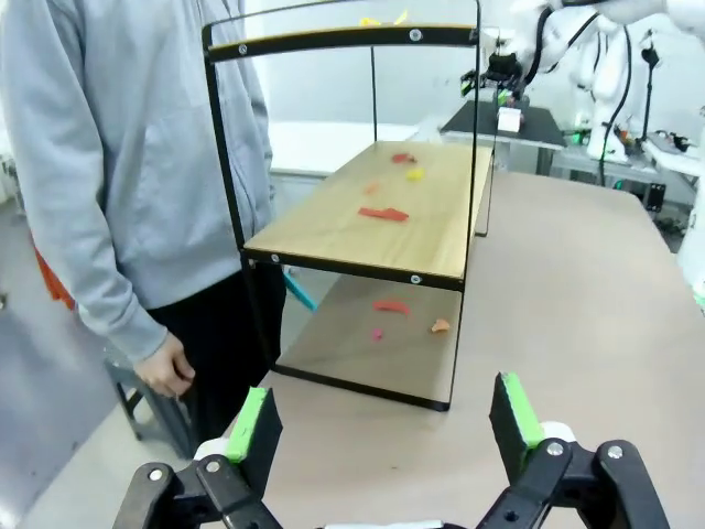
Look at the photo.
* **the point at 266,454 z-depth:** 120 millimeters
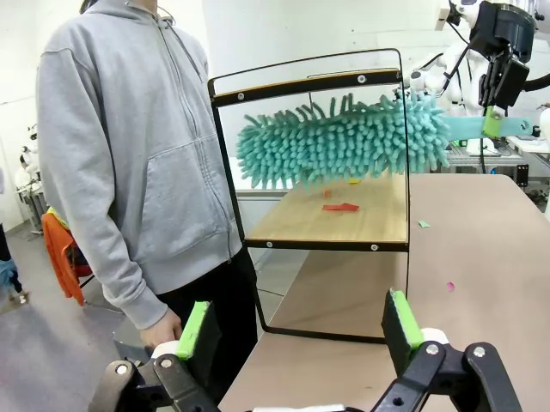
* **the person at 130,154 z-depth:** 484 millimeters
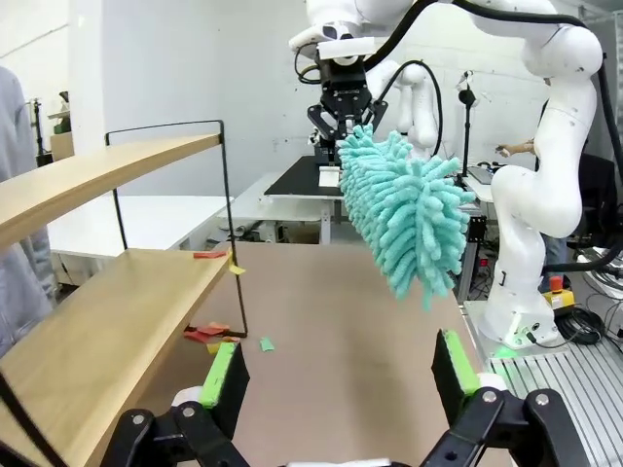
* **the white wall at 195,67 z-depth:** 2550 millimeters
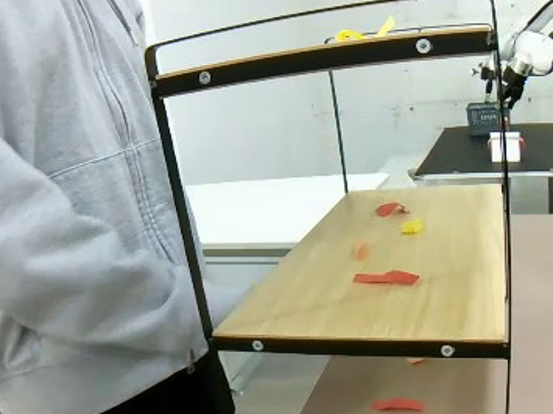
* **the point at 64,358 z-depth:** 471 millimeters
